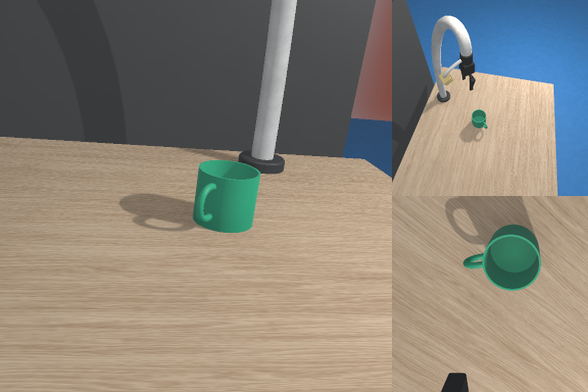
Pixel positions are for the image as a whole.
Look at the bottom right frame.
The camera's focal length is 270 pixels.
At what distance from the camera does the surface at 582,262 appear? 46.8 centimetres.
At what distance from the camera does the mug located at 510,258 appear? 48.0 centimetres.
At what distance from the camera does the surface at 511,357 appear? 57.5 centimetres.
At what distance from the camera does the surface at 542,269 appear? 48.4 centimetres.
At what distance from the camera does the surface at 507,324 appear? 54.2 centimetres.
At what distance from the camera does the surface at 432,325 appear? 56.4 centimetres.
